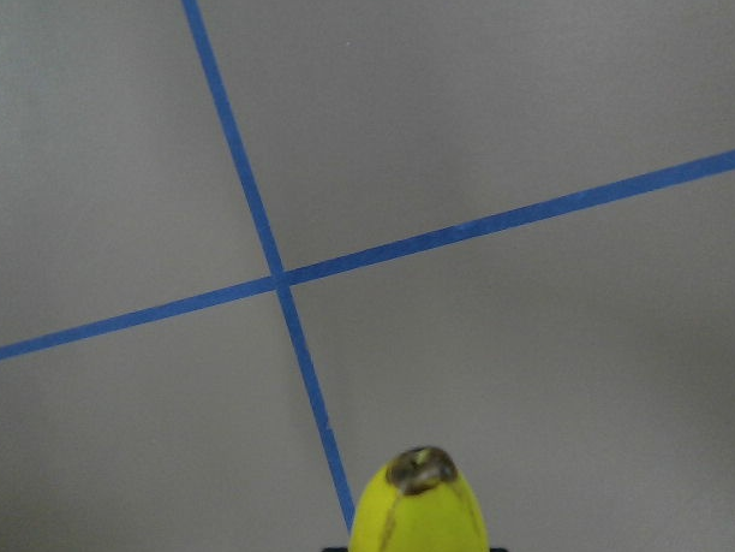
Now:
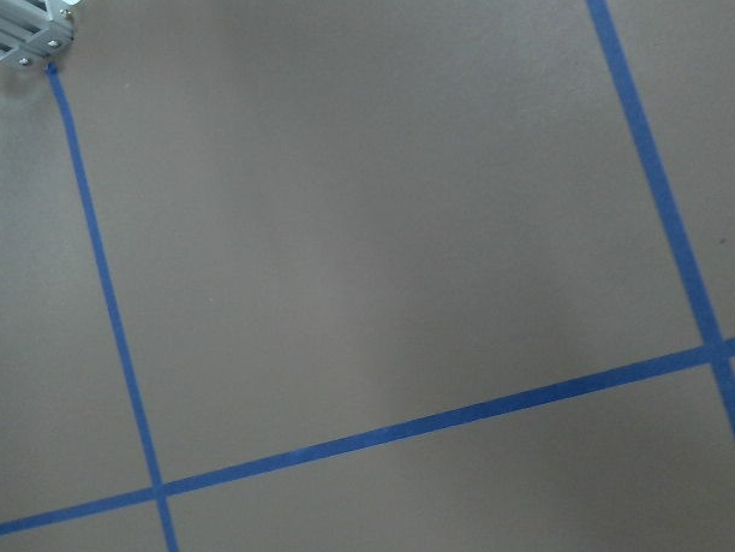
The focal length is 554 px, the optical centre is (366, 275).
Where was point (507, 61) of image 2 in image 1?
out of view
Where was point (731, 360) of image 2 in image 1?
out of view
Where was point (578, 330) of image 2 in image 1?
out of view
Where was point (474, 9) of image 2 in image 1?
out of view
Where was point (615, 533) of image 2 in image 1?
out of view
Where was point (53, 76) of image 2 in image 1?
out of view
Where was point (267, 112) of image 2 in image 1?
out of view
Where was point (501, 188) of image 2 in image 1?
out of view
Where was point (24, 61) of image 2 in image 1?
out of view
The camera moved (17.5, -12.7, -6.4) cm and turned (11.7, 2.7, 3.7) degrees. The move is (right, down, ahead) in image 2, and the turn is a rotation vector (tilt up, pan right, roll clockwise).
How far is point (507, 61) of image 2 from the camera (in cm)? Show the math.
In image 1: out of view, so can't triangulate
Depth ≈ 35.1 cm
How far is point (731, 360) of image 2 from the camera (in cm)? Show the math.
In image 1: out of view, so can't triangulate
Depth ≈ 30.8 cm
